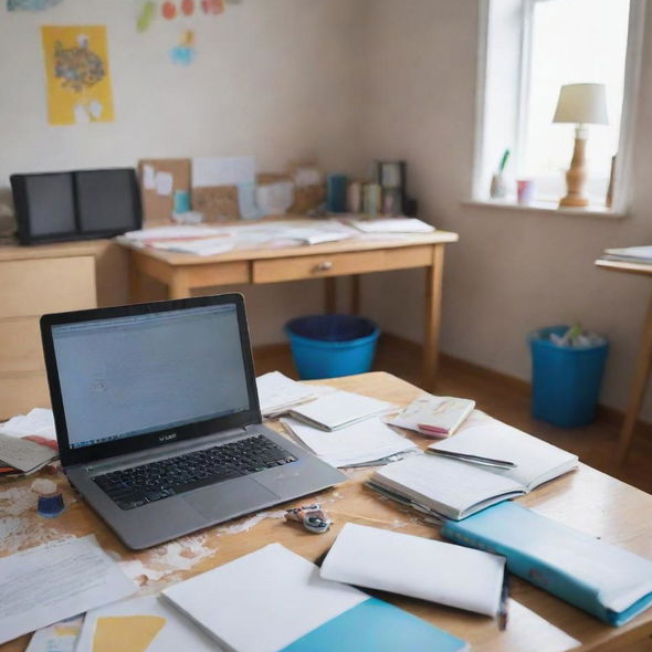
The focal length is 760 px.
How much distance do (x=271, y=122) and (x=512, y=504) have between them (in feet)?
9.64

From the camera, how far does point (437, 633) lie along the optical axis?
0.76 metres

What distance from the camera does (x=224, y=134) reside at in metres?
3.55

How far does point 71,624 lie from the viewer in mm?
793

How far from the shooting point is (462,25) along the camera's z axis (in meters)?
3.25

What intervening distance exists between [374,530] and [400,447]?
0.96ft

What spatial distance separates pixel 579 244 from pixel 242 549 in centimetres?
232

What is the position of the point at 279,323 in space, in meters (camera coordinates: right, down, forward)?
(-0.24, -0.01, 3.88)

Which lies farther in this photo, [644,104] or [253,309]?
[253,309]

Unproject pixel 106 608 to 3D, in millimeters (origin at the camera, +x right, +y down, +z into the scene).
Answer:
(-239, 307, 817)

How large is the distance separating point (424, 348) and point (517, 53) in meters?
1.31

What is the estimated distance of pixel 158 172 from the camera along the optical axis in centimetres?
342

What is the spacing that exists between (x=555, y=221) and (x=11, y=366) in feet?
7.06

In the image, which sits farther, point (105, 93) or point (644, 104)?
point (105, 93)

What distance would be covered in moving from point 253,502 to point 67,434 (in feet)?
0.98

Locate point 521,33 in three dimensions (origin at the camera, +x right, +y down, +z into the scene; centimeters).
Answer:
(82, -123, 320)

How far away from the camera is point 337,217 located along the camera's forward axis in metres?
3.67

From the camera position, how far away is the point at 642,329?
8.66ft

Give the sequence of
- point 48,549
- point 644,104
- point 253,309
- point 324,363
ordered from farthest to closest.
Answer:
point 253,309 > point 324,363 > point 644,104 > point 48,549

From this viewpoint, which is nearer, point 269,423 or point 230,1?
point 269,423

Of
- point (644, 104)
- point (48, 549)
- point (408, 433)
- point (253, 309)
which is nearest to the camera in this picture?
point (48, 549)

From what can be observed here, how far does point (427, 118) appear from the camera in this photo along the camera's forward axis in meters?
3.53

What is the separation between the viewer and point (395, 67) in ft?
12.0
